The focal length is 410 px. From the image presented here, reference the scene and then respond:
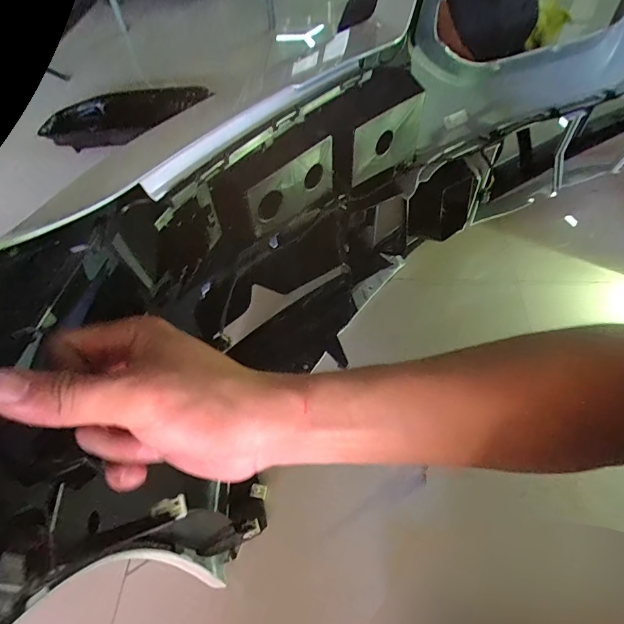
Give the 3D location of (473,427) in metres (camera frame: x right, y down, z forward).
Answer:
(0.091, 0.066, 0.231)

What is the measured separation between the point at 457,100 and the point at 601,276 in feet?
1.390

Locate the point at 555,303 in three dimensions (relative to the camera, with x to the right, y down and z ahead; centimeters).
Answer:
(48.3, -1.7, 80.9)

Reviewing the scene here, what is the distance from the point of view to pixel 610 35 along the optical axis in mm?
719

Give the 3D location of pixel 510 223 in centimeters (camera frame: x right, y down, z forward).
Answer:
(46.5, -20.8, 95.6)

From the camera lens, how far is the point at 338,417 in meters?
0.217

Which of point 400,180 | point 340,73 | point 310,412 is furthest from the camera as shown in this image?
point 400,180

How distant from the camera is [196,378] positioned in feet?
0.639

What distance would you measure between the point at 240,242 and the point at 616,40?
80.7 cm

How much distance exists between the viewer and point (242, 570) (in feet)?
1.738

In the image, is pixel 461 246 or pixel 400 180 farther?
pixel 461 246

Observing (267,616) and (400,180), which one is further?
(400,180)

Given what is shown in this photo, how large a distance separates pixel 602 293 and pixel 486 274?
227 millimetres

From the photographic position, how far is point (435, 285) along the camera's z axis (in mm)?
787

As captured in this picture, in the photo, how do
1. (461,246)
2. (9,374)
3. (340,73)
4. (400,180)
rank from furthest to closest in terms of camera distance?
(461,246) > (400,180) > (340,73) > (9,374)

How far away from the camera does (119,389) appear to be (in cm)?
18.2

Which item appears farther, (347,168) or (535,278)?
(535,278)

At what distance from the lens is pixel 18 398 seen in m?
0.172

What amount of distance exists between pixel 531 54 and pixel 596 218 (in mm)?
535

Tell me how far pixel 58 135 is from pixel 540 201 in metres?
1.214

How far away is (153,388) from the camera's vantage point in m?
0.185

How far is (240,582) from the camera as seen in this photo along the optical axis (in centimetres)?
52.4

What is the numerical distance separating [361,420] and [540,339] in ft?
0.436
